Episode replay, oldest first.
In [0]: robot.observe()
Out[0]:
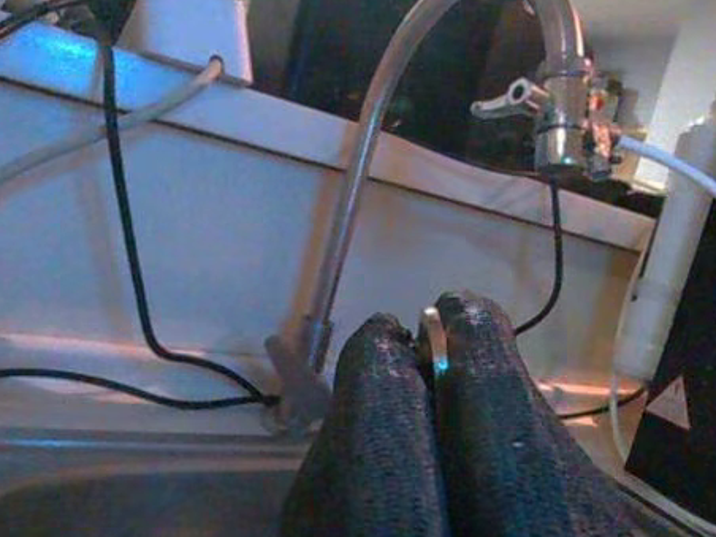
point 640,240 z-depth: 61.2 centimeters
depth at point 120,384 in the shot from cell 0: 43.6 centimeters
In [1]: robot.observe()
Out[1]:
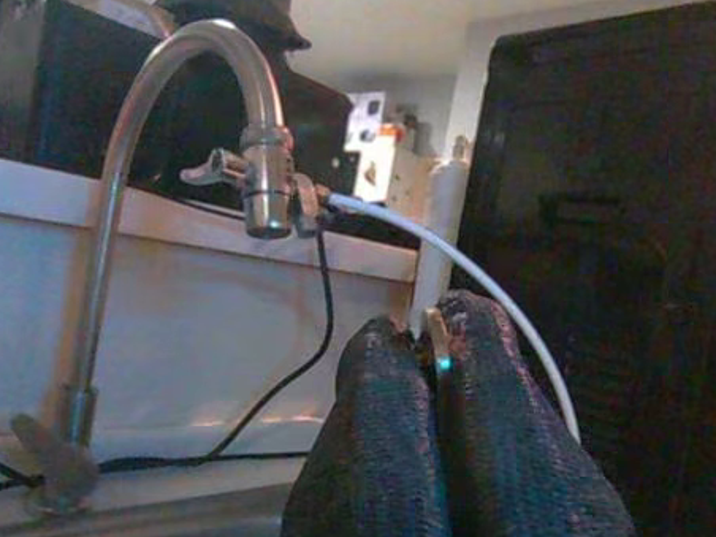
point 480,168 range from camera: 56.6 centimeters
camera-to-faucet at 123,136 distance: 41.9 centimeters
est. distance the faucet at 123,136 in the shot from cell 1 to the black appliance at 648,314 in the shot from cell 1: 37.8 centimeters
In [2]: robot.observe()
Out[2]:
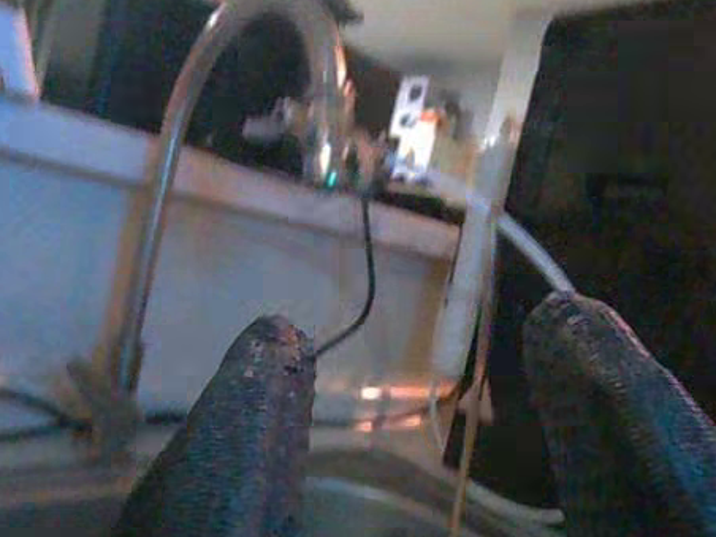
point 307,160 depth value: 31.5 centimeters
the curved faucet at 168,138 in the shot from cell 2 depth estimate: 43.7 centimeters
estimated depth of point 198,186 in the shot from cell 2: 48.1 centimeters
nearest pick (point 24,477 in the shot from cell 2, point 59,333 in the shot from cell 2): Point 24,477 in the shot from cell 2
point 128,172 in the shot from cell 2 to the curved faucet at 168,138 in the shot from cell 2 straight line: 4.2 centimeters
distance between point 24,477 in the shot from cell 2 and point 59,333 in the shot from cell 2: 10.6 centimeters
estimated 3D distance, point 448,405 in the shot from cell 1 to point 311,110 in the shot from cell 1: 59.5 centimeters
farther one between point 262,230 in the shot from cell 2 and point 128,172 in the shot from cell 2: Point 262,230 in the shot from cell 2
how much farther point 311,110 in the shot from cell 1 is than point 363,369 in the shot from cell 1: 56.2 centimeters
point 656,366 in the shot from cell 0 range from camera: 54.4 centimeters
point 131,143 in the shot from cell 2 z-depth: 44.9 centimeters
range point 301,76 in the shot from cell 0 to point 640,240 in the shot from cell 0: 35.1 centimeters
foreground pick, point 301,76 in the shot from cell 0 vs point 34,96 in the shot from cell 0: Point 34,96 in the shot from cell 0
